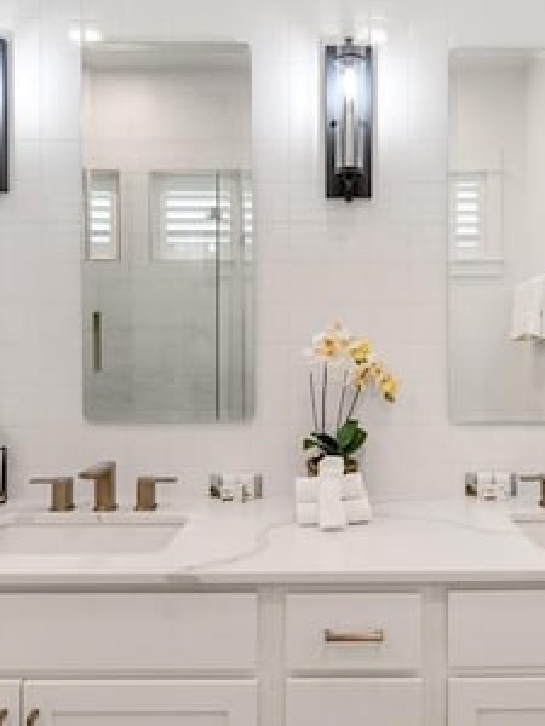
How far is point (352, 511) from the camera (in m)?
1.797
